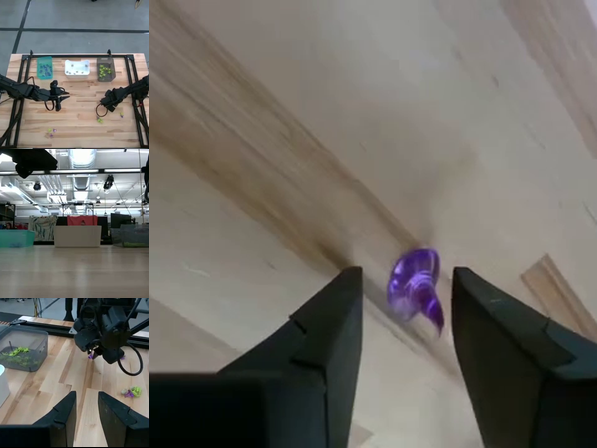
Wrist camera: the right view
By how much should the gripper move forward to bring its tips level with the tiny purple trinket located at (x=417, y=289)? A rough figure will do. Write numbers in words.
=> One centimetre.
